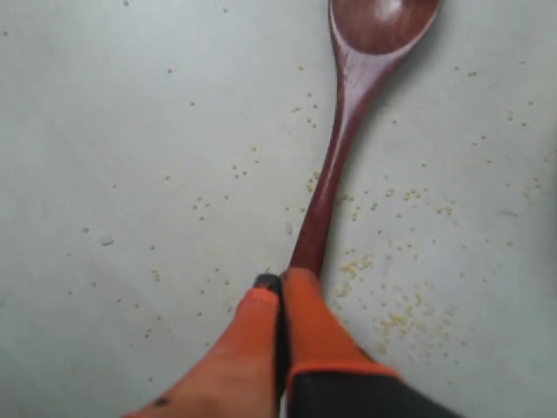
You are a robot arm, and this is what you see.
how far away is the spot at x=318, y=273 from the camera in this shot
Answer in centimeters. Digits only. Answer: 16.5
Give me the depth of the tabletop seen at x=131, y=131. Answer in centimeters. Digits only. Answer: 16.9
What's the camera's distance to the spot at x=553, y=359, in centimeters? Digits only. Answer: 17.0
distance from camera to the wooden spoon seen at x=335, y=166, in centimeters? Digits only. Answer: 16.1
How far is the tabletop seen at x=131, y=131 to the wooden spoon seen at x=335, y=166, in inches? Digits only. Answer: 3.2
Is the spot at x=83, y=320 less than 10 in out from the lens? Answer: Yes.
